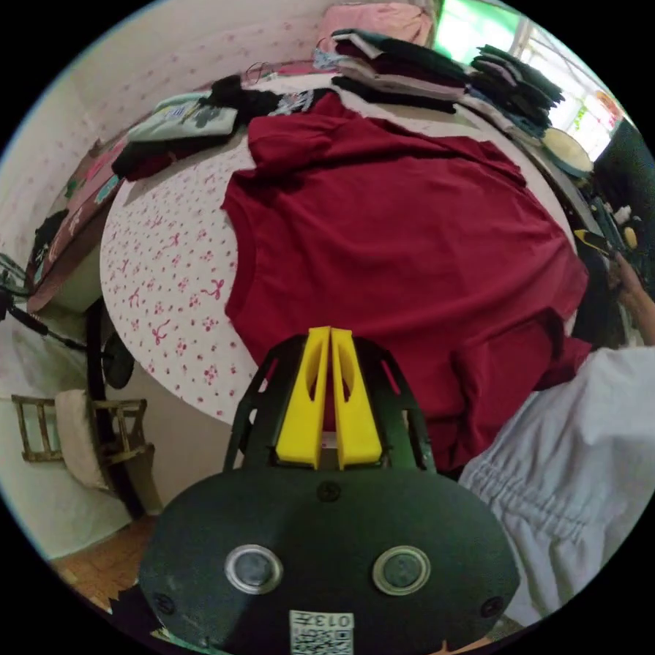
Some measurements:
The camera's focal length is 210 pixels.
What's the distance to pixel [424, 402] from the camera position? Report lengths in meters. 0.197 m
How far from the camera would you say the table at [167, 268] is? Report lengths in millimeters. 250 mm
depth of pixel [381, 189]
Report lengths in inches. 10.7 in
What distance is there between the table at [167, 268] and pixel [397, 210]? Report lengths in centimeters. 35.1 cm
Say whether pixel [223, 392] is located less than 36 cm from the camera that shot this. yes
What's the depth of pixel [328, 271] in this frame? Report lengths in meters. 0.231 m
